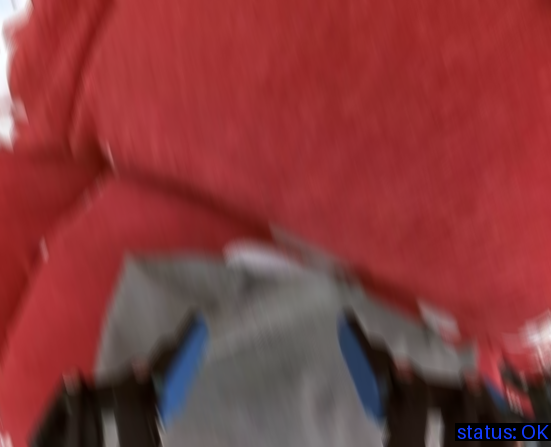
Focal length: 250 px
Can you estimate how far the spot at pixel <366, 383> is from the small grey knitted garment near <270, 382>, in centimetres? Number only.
11.0

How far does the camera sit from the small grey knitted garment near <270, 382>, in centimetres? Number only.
15.6

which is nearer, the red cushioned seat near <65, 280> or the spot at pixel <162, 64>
spot at pixel <162, 64>

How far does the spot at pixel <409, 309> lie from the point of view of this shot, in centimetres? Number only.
23.5

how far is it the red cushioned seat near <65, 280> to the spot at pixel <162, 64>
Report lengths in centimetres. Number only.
17.6

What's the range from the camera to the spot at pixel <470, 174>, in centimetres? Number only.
8.8

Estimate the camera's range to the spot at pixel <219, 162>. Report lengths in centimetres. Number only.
14.5

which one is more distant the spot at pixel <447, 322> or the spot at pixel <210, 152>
spot at pixel <447, 322>

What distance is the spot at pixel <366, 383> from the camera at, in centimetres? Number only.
7.2

